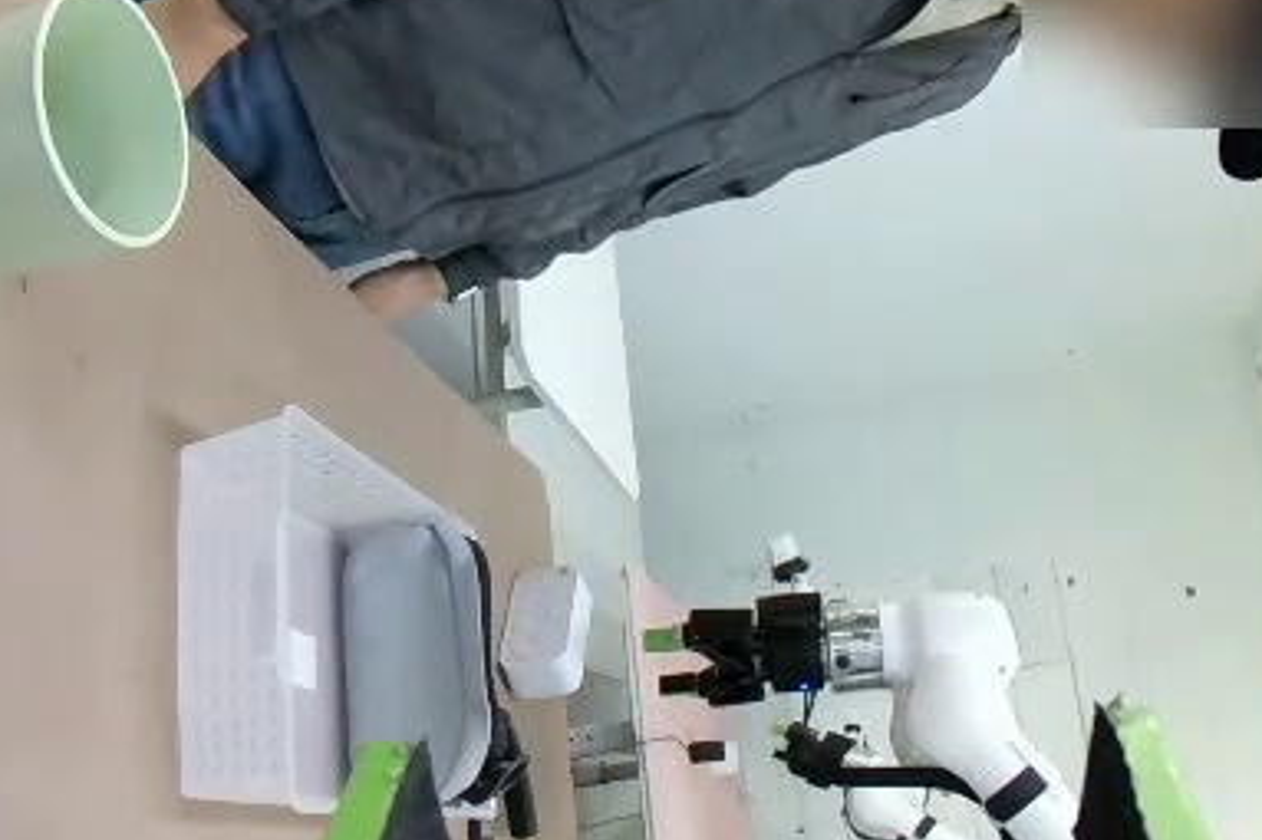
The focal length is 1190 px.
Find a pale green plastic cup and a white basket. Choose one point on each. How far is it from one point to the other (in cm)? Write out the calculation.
Pale green plastic cup: pixel (31, 149), depth ~ 29.6 cm
White basket: pixel (271, 489), depth ~ 59.3 cm
Difference in the image plane ~ 11.5 cm
Depth difference = 59.3 - 29.6 = 29.7 cm
Total distance = sqrt(difference in the image plane**2 + depth difference**2) = sqrt(11.5**2 + 29.7**2) = 31.8 cm
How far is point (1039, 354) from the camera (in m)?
3.965
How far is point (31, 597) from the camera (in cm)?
47.0
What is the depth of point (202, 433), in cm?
64.7
